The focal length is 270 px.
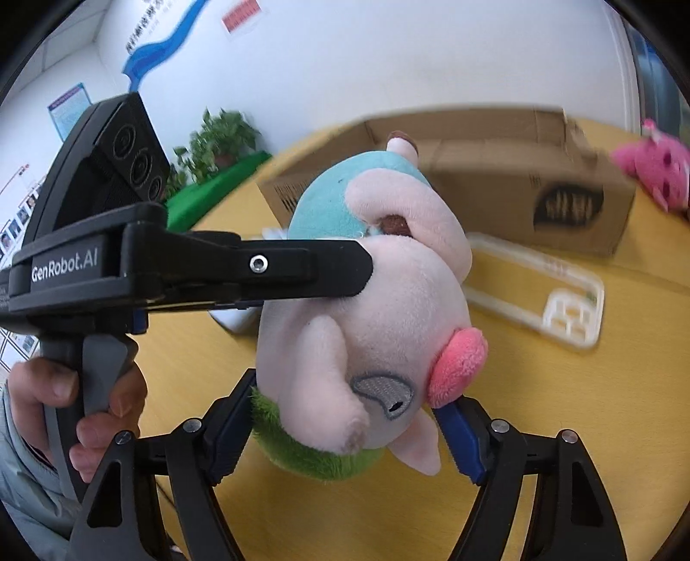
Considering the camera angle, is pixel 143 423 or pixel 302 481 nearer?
pixel 302 481

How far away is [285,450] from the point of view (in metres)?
0.092

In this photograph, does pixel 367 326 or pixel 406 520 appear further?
pixel 406 520

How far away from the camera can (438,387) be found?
0.272ft

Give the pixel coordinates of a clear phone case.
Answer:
(539, 289)

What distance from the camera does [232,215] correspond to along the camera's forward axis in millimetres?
587

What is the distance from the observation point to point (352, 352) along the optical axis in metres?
0.081

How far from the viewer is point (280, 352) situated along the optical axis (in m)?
0.091

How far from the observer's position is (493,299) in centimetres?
20.2

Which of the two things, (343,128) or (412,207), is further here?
(343,128)

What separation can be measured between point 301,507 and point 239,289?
0.163m

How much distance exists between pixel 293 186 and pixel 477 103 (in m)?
0.852

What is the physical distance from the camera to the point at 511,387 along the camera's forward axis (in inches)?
5.89

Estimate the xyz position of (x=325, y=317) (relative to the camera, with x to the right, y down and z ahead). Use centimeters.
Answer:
(-0.6, 0.6, 8.3)

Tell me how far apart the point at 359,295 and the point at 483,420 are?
0.061 metres

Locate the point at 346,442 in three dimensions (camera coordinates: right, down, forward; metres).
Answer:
(0.000, 0.041, 0.068)

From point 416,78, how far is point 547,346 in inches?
38.68

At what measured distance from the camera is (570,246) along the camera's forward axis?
0.167m
